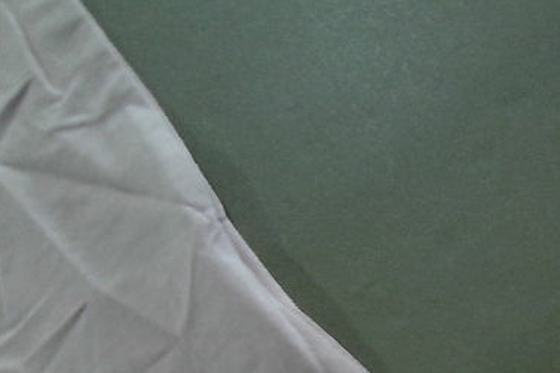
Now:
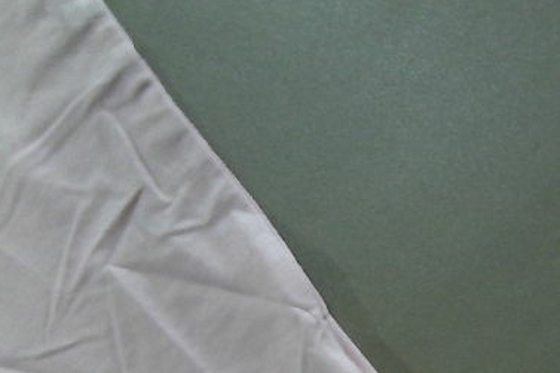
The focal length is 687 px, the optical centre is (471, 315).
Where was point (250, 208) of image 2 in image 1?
[146, 103]
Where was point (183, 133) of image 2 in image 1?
[79, 21]
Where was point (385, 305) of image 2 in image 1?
[288, 210]
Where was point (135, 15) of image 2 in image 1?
out of view
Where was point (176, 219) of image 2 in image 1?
[65, 113]
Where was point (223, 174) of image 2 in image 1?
[119, 67]
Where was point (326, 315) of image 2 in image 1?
[221, 218]
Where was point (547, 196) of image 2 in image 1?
[469, 97]
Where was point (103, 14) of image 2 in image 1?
out of view
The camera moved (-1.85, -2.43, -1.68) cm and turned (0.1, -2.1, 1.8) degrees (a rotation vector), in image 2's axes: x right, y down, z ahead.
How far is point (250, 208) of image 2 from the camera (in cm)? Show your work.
In image 1: (146, 103)
Lens distortion: small
With the camera's turn undone = (146, 103) rotated by (-0.1, 2.1, -1.8) degrees = (170, 118)
Parallax in y = 118 - 208 = -90 px
Pixels from centre = 118 - 315 = -197 px
Depth = (focal length · move down - pixels from centre · move ahead) / parallax = (687 · (-2.43) - (-197) · (-1.68)) / (-90) = (-1669.41 - 330.96) / (-90) = -2000.37 / (-90) = 22.2 cm
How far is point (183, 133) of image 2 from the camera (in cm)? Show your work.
In image 1: (79, 21)
Lens distortion: small
With the camera's turn undone = (79, 21) rotated by (-0.1, 2.1, -1.8) degrees = (103, 40)
Parallax in y = 40 - 133 = -93 px
Pixels from centre = 40 - 315 = -275 px
Depth = (focal length · move down - pixels from centre · move ahead) / parallax = (687 · (-2.43) - (-275) · (-1.68)) / (-93) = (-1669.41 - 462) / (-93) = -2131.41 / (-93) = 22.9 cm
